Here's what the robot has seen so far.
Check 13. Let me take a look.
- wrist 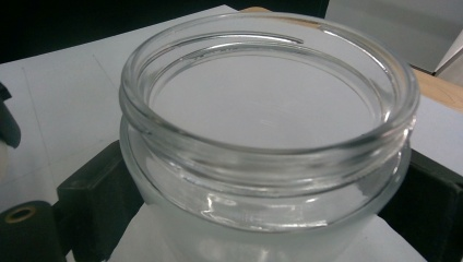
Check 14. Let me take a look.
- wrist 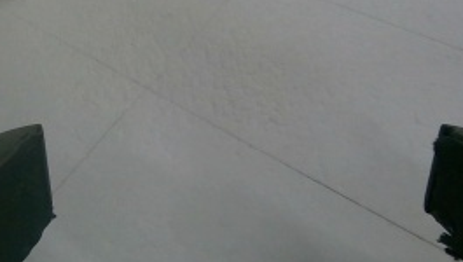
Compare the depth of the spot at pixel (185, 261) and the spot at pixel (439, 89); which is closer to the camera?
spot at pixel (185, 261)
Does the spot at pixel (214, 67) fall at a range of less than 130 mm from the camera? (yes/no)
No.
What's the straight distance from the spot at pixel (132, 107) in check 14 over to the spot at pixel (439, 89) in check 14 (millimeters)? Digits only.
135
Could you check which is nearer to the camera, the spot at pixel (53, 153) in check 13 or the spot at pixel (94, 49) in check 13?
spot at pixel (53, 153) in check 13
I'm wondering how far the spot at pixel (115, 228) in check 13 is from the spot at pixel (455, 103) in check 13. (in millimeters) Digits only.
394
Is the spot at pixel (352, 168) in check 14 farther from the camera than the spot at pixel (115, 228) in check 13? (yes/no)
Yes.
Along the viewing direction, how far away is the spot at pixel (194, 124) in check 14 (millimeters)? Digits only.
163
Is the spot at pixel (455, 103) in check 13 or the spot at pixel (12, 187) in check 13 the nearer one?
spot at pixel (12, 187) in check 13
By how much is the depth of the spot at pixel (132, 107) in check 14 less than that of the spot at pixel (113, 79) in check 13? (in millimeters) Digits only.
163
